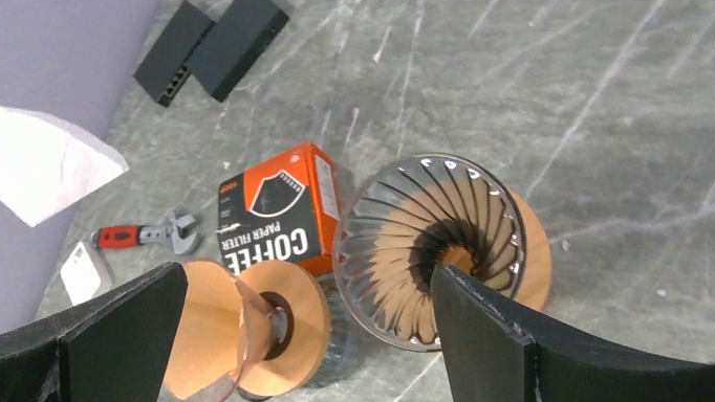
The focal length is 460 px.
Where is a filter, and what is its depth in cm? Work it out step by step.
Position in the image: (433, 214)
Edge pixels: (339, 286), (531, 210)
Apparent size = √((531 − 339)² + (286 − 210)²) = 206 px
True size ≈ 13.2 cm
Distance from the camera = focal length × true size ÷ apparent size = 460 × 13.2 ÷ 206 = 29.5 cm
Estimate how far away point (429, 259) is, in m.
0.315
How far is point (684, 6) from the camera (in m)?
0.396
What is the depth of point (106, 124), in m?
0.836
